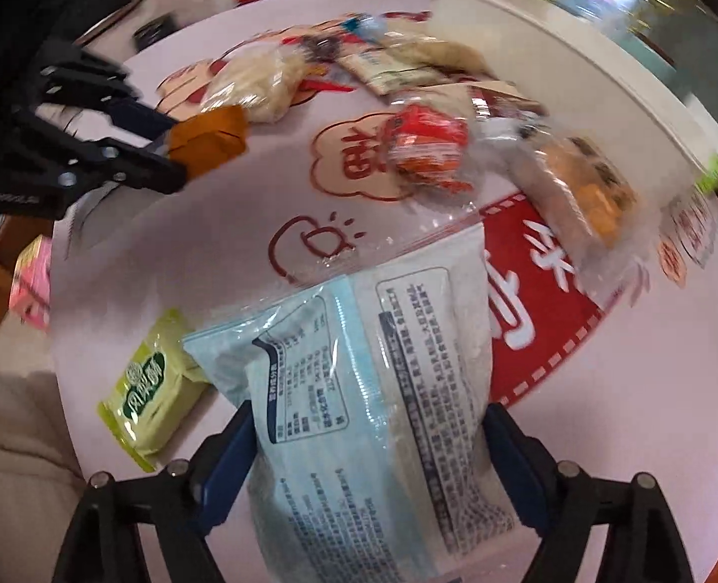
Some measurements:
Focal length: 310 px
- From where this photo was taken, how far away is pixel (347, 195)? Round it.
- Roughly 0.17m
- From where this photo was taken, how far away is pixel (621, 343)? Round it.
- Roughly 0.14m
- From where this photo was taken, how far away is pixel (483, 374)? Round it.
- Roughly 0.10m
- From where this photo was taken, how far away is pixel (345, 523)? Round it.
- Roughly 0.07m
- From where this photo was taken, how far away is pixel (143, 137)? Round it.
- Roughly 0.12m
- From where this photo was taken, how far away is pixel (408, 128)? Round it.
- Roughly 0.14m
